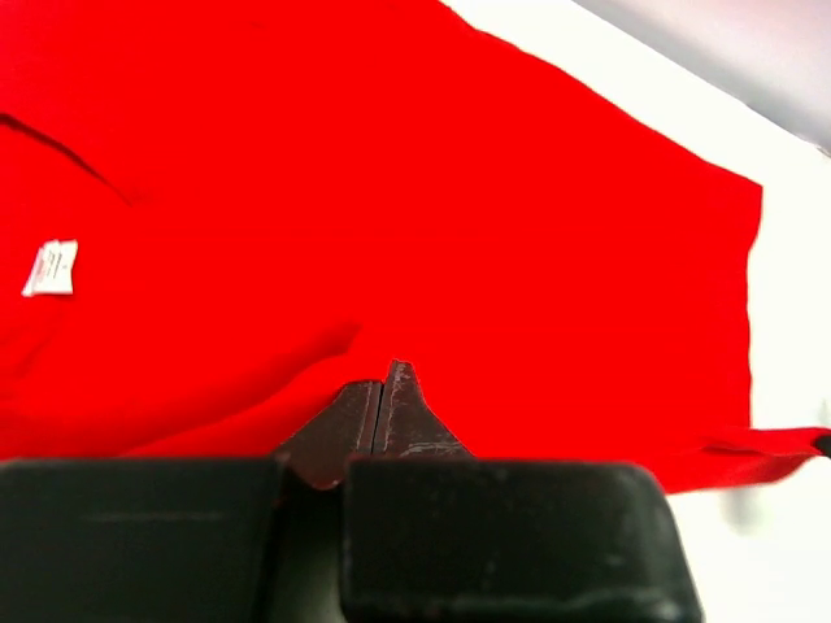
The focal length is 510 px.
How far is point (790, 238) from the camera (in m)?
0.545
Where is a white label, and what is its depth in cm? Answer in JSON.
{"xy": [49, 266], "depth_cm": 25.1}
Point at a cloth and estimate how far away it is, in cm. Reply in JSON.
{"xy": [520, 235], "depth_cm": 38.4}
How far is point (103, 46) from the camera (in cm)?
27.1
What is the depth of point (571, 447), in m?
0.386
